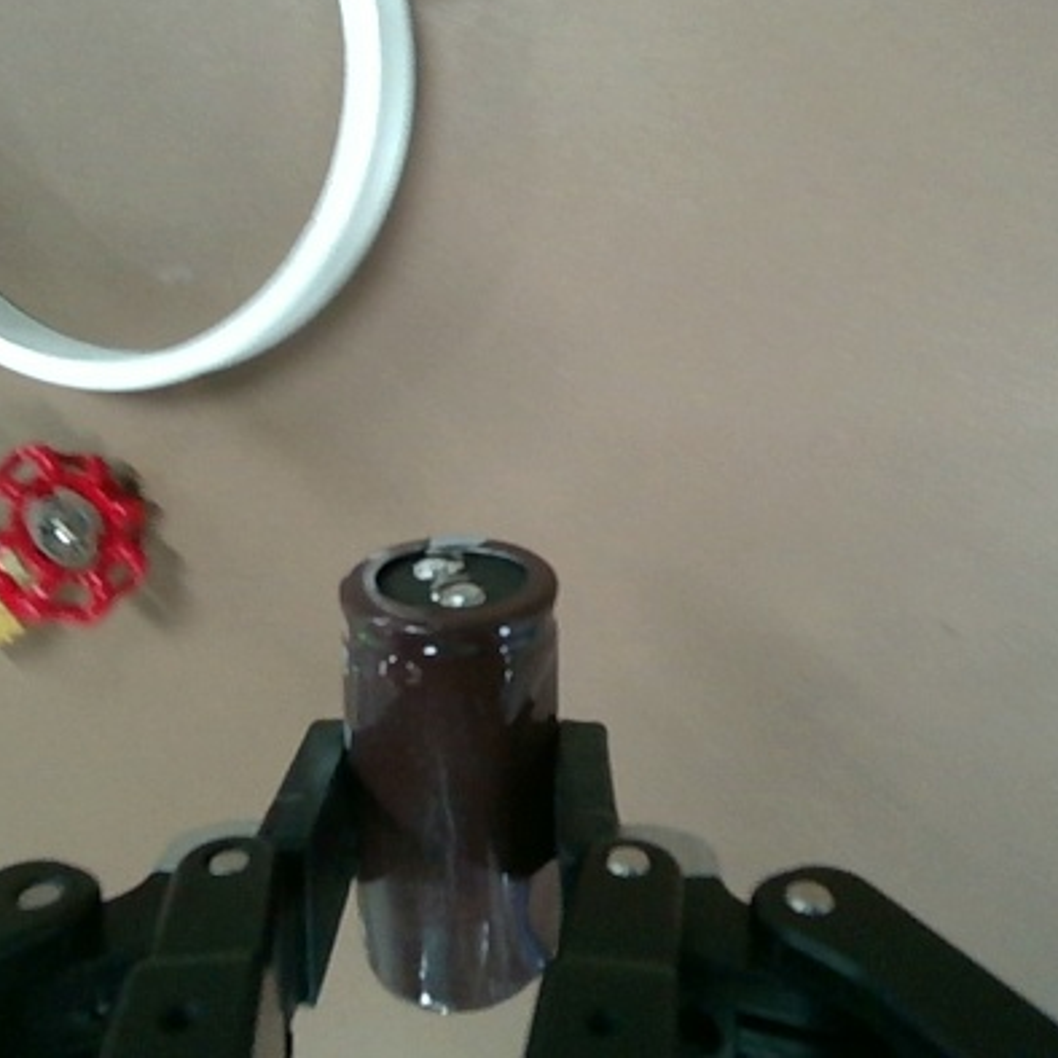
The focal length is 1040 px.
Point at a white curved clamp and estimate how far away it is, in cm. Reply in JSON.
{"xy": [248, 326], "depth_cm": 26.6}
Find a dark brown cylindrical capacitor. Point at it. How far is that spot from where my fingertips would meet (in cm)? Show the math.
Where the fingertips would meet: at (453, 818), depth: about 16.4 cm
Dark brown cylindrical capacitor: at (447, 653), depth: about 13.3 cm
Ahead = object depth - fingertip depth = 13.3 - 16.4 = -3.1 cm
Right of the fingertips: about 0.1 cm
Down from the fingertips: about -3.3 cm
Total distance = sqrt(ahead^2 + right^2 + down^2) = sqrt((-3.1)^2 + 0.1^2 + (-3.3)^2) = 4.5 cm
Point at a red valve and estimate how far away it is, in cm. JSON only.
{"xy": [52, 541], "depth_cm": 27.8}
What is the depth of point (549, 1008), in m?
0.09
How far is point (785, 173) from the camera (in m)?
0.25
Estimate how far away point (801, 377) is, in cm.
26.1
